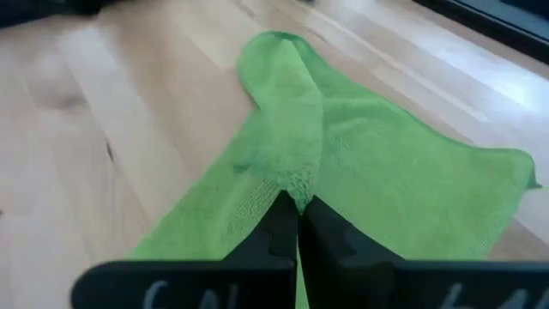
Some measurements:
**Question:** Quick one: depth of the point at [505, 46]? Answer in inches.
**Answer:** 14.0 in

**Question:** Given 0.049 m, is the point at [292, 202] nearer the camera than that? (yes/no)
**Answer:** No

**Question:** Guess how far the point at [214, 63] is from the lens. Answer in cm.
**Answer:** 33.2 cm

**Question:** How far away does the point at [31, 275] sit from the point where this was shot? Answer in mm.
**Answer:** 197 mm

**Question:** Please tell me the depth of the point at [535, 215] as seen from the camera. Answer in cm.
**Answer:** 22.5 cm

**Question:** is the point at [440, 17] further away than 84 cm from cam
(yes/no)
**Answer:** No

